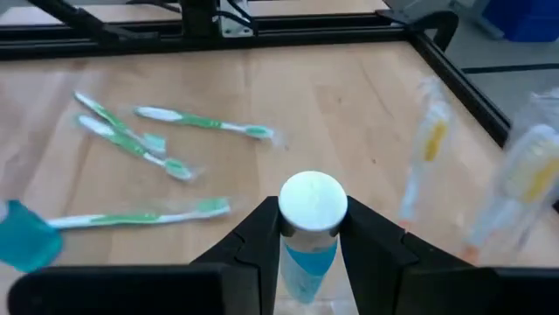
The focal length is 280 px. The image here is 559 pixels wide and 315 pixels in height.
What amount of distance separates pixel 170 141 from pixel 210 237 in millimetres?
133

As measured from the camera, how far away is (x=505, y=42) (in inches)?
88.54

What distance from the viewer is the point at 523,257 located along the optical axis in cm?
25.7

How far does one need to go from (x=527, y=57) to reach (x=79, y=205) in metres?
2.895

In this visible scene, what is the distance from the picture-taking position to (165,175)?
0.975 feet

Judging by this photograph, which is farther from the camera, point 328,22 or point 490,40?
point 490,40

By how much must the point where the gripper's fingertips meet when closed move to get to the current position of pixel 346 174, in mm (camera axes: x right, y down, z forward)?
(61, -1, 199)

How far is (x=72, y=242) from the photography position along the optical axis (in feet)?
0.816

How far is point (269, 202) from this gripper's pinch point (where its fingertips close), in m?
0.018

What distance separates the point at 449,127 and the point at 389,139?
0.090m

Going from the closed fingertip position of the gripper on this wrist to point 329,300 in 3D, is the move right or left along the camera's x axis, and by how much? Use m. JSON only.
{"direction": "right", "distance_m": 0.029}

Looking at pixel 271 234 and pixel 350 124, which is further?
pixel 350 124

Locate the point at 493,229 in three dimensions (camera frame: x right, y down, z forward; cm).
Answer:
(20.9, 7.0, 27.5)

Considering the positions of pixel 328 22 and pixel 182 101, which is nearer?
pixel 182 101

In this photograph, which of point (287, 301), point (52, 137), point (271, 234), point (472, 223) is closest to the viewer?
point (271, 234)

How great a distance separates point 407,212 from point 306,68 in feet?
0.850

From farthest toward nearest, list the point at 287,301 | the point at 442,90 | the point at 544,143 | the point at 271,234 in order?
1. the point at 442,90
2. the point at 287,301
3. the point at 544,143
4. the point at 271,234

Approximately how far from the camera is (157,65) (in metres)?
0.422

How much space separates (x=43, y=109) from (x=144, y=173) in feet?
0.601

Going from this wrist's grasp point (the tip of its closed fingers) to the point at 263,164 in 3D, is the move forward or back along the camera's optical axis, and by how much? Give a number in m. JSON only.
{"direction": "forward", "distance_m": 0.203}

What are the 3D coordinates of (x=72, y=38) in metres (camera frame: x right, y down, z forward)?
(-0.324, -0.186, 0.430)

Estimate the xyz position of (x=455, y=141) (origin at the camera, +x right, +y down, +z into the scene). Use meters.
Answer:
(0.218, -0.021, 0.349)

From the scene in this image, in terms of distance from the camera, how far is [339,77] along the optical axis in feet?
1.381

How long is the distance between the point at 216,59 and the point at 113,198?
261 mm

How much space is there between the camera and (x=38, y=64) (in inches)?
16.12

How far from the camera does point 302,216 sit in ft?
0.281

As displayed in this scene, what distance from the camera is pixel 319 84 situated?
408 millimetres
